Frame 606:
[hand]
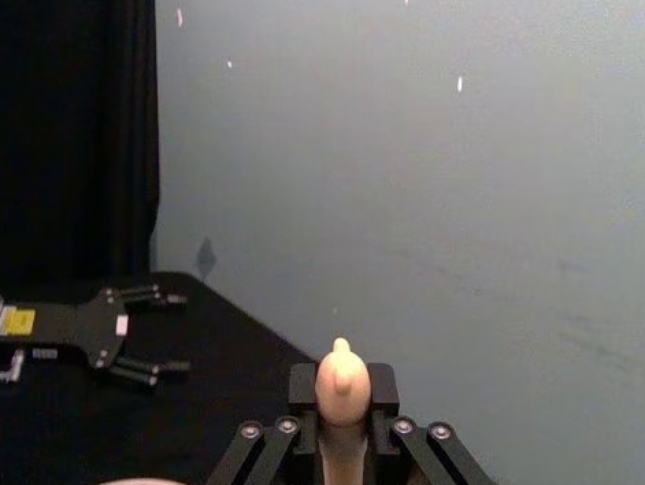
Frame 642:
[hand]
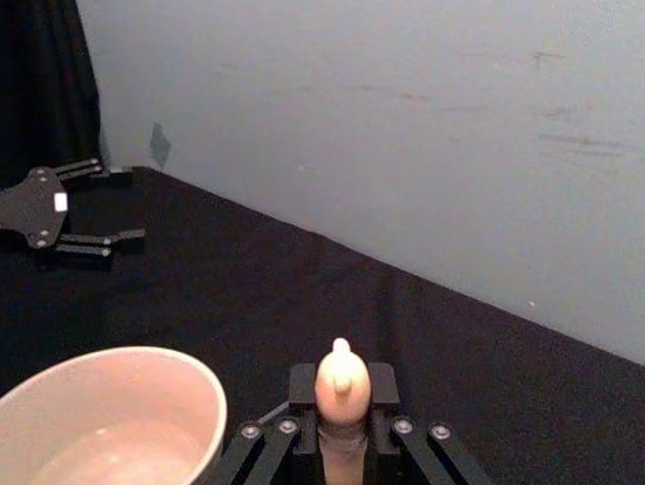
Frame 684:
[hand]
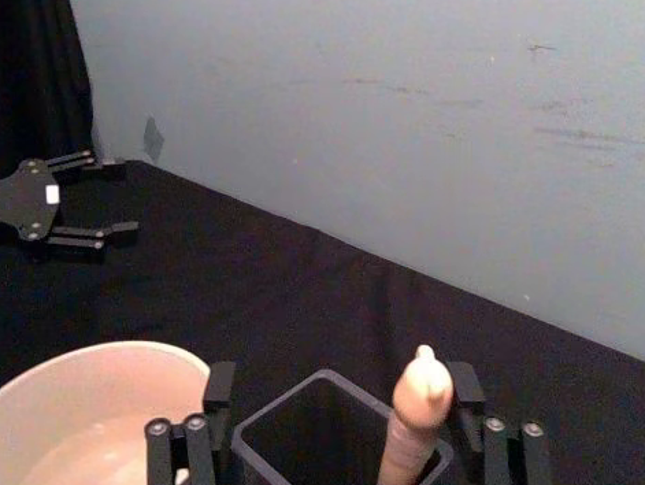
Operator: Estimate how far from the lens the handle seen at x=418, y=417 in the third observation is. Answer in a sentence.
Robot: The depth is 16.9 cm.
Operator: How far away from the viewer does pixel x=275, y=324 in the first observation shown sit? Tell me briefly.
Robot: 78.0 cm.
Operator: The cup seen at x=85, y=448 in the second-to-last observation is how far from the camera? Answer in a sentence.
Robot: That's 32.7 cm.
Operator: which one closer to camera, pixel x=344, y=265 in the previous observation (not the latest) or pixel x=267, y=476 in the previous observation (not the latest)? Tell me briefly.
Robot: Should be pixel x=267, y=476 in the previous observation (not the latest).
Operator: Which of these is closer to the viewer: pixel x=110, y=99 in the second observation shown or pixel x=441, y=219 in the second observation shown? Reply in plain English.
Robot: Pixel x=441, y=219 in the second observation shown, by the look of it.
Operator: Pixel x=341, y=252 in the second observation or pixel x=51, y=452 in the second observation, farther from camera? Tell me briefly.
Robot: Pixel x=341, y=252 in the second observation.
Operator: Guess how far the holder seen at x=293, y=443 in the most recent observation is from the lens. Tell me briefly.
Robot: About 22.3 cm from the camera.
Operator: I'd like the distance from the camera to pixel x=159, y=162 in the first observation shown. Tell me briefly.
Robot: Estimated at 104.0 cm.
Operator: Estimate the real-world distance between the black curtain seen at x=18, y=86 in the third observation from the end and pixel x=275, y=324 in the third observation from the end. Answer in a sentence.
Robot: The distance is about 62.7 cm.
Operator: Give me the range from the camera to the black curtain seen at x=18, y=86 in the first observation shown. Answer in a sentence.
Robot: That's 92.4 cm.
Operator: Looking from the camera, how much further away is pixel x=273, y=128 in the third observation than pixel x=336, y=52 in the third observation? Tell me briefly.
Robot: Around 10.9 cm deeper.
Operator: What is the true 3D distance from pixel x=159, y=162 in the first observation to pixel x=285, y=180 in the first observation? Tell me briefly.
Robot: Best guess: 41.7 cm.
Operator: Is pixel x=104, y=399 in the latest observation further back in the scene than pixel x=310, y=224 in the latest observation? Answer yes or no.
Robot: no
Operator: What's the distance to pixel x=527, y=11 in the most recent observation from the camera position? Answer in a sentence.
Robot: That's 38.0 cm.
